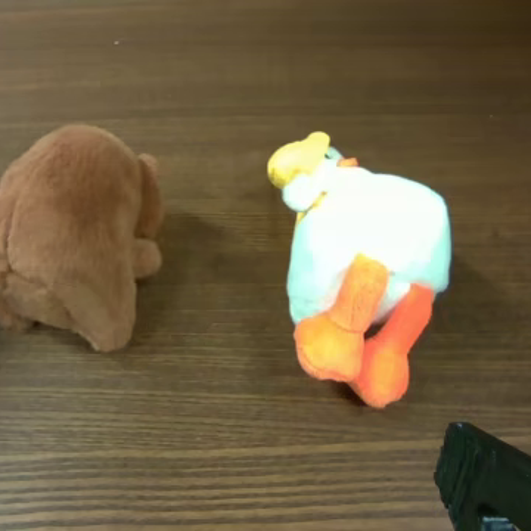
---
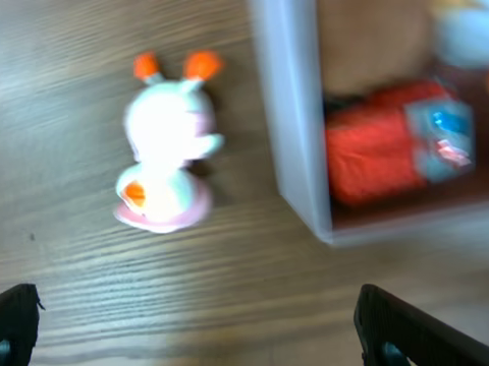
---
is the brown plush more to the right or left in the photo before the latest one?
left
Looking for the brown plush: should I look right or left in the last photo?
right
